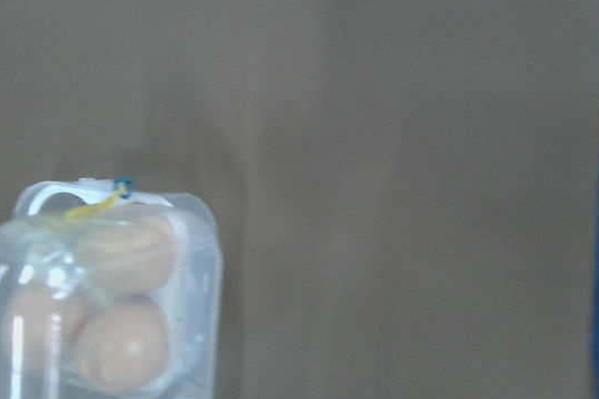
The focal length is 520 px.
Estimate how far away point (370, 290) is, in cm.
25.6
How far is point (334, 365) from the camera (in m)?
0.261
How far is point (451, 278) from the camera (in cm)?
24.4
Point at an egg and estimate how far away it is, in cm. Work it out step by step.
Pixel: (122, 344)
Edge pixels: (77, 365), (168, 332)
Size in pixels = √((168 − 77)² + (365 − 332)²) = 97 px
True size ≈ 4.3 cm
Depth = focal length × true size ÷ size in pixels = 520 × 4.3 ÷ 97 = 23.1 cm
